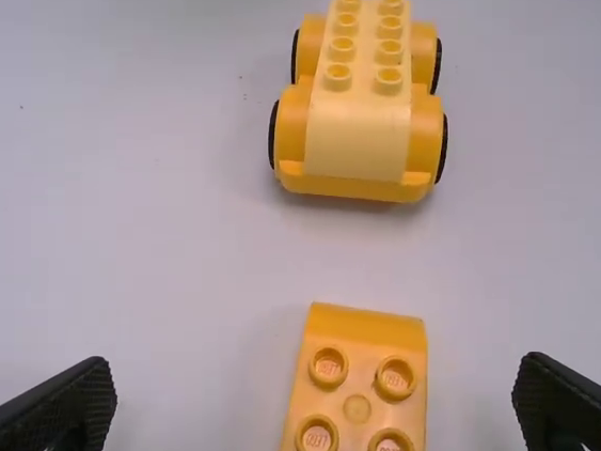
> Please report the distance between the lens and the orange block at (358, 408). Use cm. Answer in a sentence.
Relative to the camera, the orange block at (358, 408) sits at a depth of 9.4 cm.
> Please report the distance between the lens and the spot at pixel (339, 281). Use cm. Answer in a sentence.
Relative to the camera, the spot at pixel (339, 281) sits at a depth of 13.7 cm.
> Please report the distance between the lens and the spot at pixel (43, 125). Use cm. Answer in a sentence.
Relative to the camera, the spot at pixel (43, 125) sits at a depth of 18.5 cm.
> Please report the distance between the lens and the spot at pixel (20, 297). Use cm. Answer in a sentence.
Relative to the camera, the spot at pixel (20, 297) sits at a depth of 13.7 cm.
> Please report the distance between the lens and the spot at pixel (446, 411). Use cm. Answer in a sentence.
Relative to the camera, the spot at pixel (446, 411) sits at a depth of 11.3 cm.
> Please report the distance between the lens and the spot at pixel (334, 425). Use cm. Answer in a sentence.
Relative to the camera, the spot at pixel (334, 425) sits at a depth of 9.1 cm.
